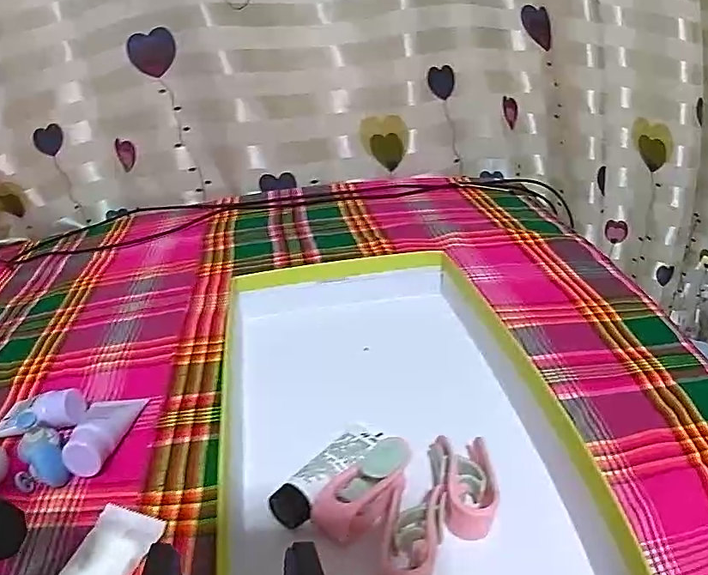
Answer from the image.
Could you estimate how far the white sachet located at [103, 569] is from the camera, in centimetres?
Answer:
18.1 centimetres.
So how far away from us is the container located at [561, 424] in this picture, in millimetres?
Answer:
220 millimetres.
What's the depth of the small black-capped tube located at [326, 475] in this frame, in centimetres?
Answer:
21.3 centimetres.
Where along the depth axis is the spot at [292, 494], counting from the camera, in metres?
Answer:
0.205 metres.
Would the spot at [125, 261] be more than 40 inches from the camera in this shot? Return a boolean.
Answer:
False
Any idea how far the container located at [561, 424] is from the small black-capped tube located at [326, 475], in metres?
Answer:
0.109 metres.
